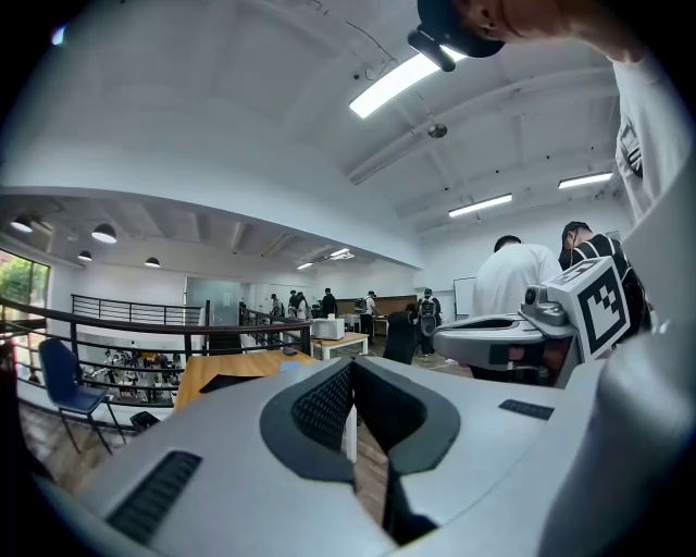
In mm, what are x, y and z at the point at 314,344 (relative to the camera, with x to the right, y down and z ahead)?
(-436, 887, 2024)

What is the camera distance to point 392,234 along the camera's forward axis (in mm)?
3488

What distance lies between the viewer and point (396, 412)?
0.210 feet

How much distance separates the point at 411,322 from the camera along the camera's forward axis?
1.65 metres

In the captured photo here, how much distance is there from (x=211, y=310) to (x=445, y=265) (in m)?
7.61

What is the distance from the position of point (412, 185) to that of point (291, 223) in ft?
8.31

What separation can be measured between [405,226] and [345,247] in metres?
2.12

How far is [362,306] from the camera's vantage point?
5231 mm

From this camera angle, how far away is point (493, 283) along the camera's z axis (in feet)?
1.97

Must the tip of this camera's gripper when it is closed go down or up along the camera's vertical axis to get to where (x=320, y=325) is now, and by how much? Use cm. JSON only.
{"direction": "down", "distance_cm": 61.2}

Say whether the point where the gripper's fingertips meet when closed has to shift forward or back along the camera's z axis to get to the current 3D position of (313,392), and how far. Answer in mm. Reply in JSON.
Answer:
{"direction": "back", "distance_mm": 42}

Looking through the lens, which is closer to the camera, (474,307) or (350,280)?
(474,307)

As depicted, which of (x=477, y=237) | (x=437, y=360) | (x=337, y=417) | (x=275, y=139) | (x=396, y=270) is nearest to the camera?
(x=337, y=417)

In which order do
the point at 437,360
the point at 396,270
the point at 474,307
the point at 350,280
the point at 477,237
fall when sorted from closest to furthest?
1. the point at 474,307
2. the point at 437,360
3. the point at 477,237
4. the point at 396,270
5. the point at 350,280

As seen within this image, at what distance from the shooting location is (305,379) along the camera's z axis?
0.07 metres

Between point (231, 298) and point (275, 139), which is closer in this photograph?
point (275, 139)

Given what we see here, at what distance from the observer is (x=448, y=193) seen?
2963mm

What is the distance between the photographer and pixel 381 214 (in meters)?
3.30

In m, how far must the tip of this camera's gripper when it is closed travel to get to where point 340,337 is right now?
2.16

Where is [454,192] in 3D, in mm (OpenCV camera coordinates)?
(2198, -1755, 2875)

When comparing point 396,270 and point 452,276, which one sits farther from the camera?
point 396,270

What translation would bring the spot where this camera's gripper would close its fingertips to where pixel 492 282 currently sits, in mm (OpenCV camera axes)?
(642, -25, 498)

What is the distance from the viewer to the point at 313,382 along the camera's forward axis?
0.07 m

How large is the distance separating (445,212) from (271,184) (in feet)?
12.22

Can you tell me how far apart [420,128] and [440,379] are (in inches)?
108.72

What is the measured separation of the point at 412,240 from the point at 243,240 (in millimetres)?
5314

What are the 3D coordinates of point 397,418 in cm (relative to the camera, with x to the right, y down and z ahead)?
(2.4, 6.9, 6.3)
